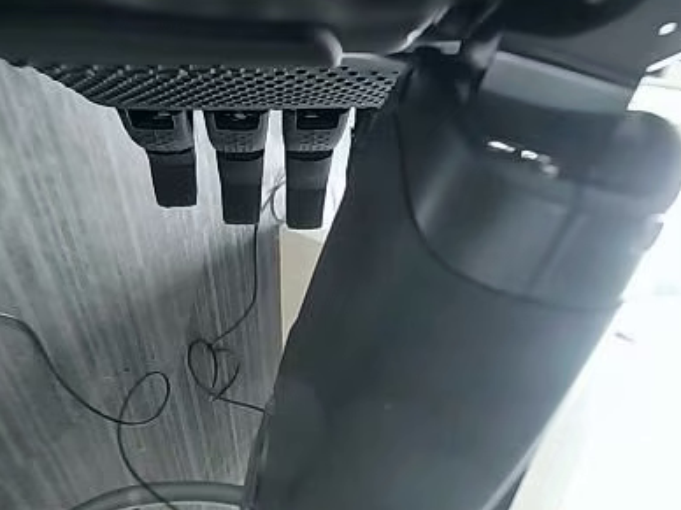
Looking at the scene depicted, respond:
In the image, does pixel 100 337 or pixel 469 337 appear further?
pixel 100 337

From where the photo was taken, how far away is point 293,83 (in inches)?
3.26

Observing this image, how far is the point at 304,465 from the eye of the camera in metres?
0.084

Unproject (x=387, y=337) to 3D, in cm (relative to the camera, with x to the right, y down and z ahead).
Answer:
(0.6, 1.0, 6.9)

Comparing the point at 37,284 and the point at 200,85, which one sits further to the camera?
the point at 37,284

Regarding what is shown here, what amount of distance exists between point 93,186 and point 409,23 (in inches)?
32.04

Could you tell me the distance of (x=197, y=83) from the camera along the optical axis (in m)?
0.081

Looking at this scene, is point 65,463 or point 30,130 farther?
point 65,463

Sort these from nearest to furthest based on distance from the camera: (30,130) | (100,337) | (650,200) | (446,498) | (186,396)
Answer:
(650,200)
(446,498)
(30,130)
(100,337)
(186,396)

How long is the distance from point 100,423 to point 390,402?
42.55 inches

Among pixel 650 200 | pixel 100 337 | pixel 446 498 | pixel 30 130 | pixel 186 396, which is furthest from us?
pixel 186 396

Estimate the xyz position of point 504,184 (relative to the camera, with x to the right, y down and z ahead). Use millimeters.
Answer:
(17, -8, 58)

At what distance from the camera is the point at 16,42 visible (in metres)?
0.055

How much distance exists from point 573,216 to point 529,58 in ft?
0.056

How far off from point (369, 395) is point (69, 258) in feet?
2.697

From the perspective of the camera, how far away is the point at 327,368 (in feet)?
0.247

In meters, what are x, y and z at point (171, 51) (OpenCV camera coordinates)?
(-0.020, -0.023, 0.058)

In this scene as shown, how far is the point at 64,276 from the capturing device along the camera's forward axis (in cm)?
78.4

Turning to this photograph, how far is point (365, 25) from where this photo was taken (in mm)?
54

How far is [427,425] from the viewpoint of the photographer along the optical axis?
2.86 inches

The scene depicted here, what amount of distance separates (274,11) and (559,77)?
0.099 feet

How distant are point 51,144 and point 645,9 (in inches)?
30.15

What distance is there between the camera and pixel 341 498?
8.3cm
